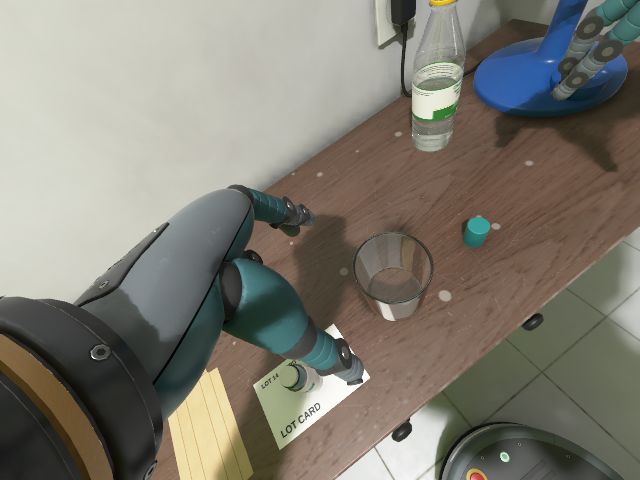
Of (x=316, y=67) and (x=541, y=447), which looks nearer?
(x=316, y=67)

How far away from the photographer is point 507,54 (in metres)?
0.480

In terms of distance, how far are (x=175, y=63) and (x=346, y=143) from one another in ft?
0.978

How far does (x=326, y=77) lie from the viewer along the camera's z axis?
1.470 ft

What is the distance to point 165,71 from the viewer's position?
1.083 feet

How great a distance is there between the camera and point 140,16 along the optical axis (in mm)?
289

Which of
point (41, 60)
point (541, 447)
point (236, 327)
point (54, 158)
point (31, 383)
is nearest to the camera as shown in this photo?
point (31, 383)

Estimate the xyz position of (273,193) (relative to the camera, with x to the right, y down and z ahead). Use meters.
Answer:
(-0.088, -0.088, 0.501)

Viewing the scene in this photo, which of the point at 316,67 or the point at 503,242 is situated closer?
the point at 503,242

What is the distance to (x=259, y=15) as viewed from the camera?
344mm

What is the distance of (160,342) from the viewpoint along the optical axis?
0.067 m

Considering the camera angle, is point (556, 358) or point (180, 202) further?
point (556, 358)

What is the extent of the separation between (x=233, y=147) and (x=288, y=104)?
4.59 inches

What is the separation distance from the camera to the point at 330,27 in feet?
1.312

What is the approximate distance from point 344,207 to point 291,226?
0.245 meters

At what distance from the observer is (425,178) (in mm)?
423

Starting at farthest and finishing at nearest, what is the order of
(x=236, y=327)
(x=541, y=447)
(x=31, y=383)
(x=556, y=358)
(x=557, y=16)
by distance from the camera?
(x=556, y=358) > (x=541, y=447) > (x=557, y=16) > (x=236, y=327) > (x=31, y=383)

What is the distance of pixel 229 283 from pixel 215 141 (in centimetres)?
39.1

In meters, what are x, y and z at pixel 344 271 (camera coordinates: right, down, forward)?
(0.035, 0.045, 0.381)

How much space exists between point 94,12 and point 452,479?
1.071 metres

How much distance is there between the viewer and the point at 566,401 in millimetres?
832

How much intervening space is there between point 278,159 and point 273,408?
40.1cm

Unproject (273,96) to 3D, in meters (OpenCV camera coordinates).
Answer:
(-0.074, -0.228, 0.421)
